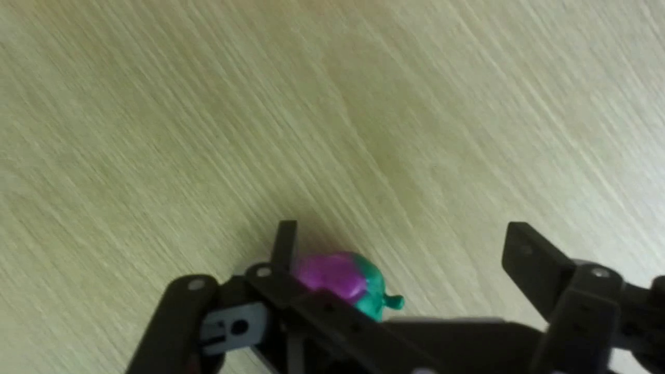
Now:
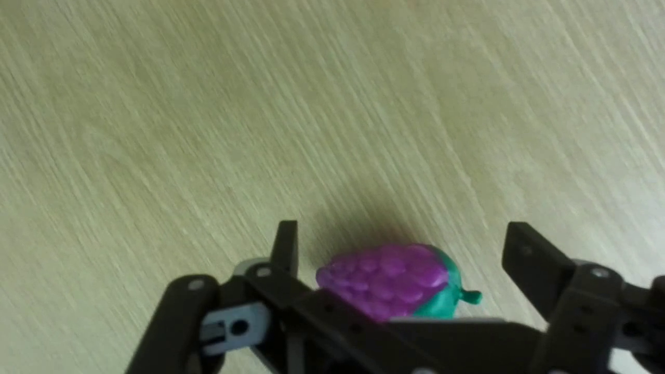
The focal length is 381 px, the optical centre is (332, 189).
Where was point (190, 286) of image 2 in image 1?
on the gripper
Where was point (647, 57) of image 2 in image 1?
[543, 38]
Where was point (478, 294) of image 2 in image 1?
[400, 298]
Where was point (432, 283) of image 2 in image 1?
[352, 292]
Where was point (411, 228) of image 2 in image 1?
[335, 234]
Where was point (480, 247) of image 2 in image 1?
[407, 245]
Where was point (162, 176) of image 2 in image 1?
[72, 208]
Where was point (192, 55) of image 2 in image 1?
[86, 79]
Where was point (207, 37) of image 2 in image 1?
[98, 58]
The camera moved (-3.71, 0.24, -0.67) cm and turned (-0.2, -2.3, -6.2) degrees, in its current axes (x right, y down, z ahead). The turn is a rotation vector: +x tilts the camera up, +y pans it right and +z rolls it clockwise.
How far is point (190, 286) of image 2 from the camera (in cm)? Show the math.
In image 1: it moves with the camera, so can't triangulate
Depth by eye ≈ 10.4 cm
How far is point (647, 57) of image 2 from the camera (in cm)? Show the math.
In image 1: (543, 38)
Lens distortion: small
With the camera's turn undone = (543, 38) rotated by (0.2, 2.3, 6.2) degrees = (579, 58)
Parallax in x = 579 - 647 = -68 px
Pixels from centre = 579 - 332 = 247 px
Depth = (focal length × move right - pixels from centre × move ahead) / parallax = (381 × (-3.71) - 247 × (-0.67)) / (-68) = (-1413.51 - (-165.49)) / (-68) = -1248.02 / (-68) = 18.4 cm
